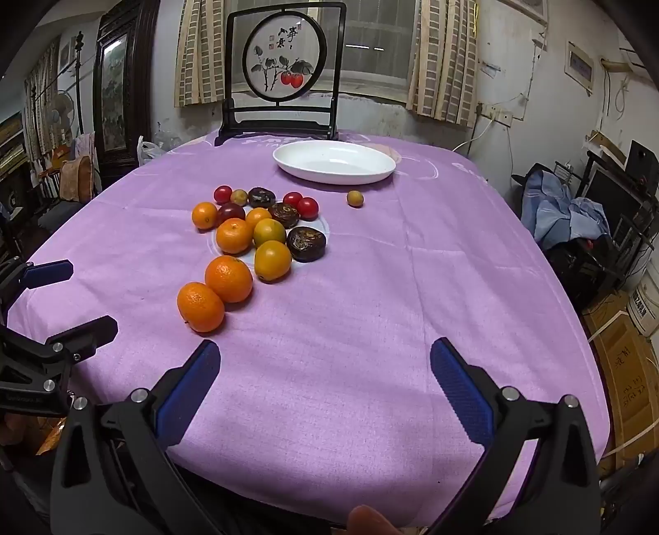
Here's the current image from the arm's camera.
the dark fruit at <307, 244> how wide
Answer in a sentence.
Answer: The dark fruit at <307, 244> has a width of 43 millimetres.
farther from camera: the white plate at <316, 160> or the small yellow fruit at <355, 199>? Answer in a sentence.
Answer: From the camera's viewpoint, the farther of the white plate at <316, 160> and the small yellow fruit at <355, 199> is the white plate.
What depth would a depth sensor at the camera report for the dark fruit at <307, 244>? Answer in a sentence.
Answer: Along the camera's viewing axis, the dark fruit at <307, 244> is 268 millimetres out.
